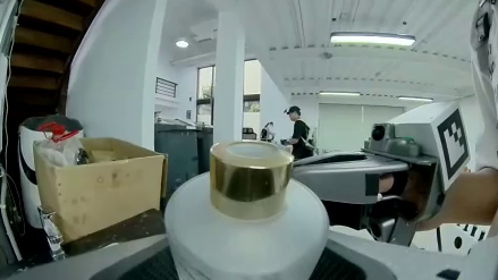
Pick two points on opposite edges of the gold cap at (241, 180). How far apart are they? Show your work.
Physical size ≈ 3.5 cm
Edge pixels: (210, 180), (288, 180)
Size in the image = 288 - 210 = 78 px
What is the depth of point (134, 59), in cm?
96.5
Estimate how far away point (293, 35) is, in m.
2.546
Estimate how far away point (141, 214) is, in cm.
73.9
